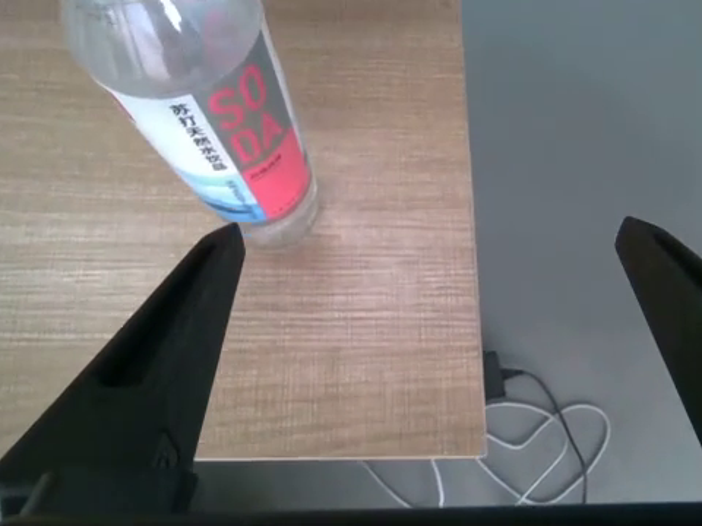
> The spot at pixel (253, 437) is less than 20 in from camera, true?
yes
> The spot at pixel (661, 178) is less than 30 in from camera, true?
no
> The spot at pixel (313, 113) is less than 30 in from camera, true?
yes
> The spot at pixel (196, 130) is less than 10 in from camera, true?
yes
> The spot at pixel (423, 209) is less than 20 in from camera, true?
yes
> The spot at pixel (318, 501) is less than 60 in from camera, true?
yes
